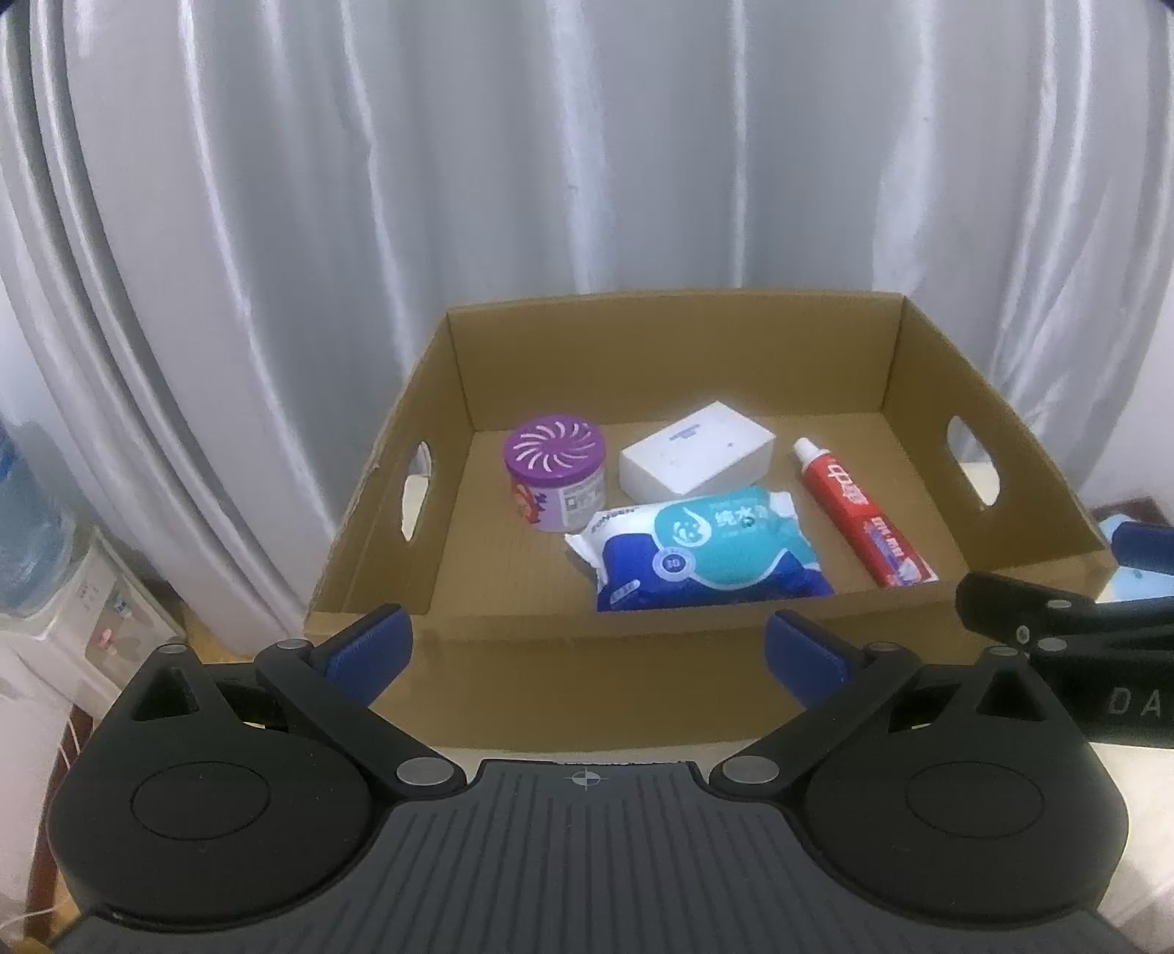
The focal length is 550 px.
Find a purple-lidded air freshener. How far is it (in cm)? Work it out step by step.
Position in the image: (552, 455)
Edge pixels: (554, 415), (554, 531)
Apparent size = 531 - 415 = 116 px
Physical size ≈ 8.5 cm
Distance from the camera = focal length * physical size / apparent size = 550 * 8.5 / 116 = 40.3 cm
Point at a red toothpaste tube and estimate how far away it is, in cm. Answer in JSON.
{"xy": [894, 564], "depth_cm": 30.4}
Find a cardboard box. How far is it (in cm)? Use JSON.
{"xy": [519, 664], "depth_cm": 21.3}
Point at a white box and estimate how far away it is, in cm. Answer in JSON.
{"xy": [715, 452], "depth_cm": 38.5}
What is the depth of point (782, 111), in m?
0.39
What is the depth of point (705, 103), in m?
0.39
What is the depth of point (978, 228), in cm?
42.7
